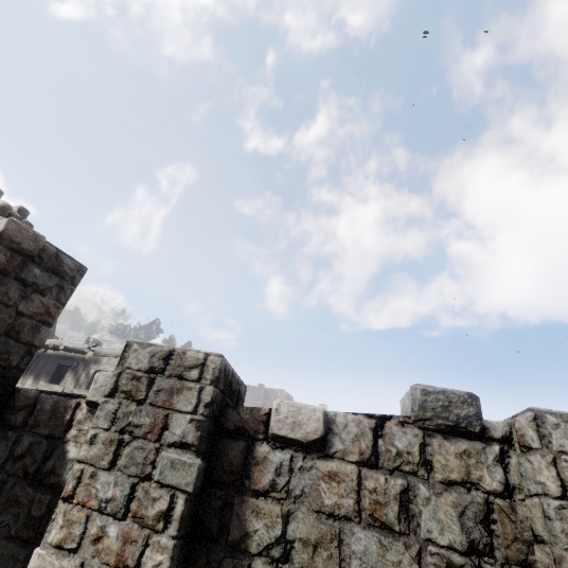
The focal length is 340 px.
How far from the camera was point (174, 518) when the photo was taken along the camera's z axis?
10.00 ft

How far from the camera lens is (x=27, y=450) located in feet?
13.0

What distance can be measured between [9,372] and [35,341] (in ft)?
1.62

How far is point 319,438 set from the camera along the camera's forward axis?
140 inches

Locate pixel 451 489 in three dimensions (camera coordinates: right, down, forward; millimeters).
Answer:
(1545, 1902, 3257)

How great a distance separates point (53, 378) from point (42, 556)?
15.2 m

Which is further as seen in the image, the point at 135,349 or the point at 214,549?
the point at 135,349

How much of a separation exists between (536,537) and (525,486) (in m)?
0.37

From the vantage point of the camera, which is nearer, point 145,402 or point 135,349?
point 145,402

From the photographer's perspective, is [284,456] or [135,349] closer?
[284,456]

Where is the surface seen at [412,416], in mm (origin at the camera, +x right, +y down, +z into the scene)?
(1319, 1377, 3598)

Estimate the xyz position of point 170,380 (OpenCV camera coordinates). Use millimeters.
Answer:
(-1275, 1082, 3741)

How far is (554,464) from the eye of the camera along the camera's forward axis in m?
2.93

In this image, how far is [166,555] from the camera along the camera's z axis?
2.91 m

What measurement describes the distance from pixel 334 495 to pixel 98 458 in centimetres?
239

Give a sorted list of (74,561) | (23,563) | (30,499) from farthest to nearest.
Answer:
(30,499), (23,563), (74,561)

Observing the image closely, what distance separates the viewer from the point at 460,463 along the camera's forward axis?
3.35 m

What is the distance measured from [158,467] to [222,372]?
108 centimetres

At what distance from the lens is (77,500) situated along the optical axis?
10.6 ft

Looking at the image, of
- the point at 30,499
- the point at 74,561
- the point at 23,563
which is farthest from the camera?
the point at 30,499

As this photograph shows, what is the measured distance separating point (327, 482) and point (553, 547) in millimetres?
1761

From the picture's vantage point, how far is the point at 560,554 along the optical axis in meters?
2.67

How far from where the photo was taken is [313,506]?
10.9 feet
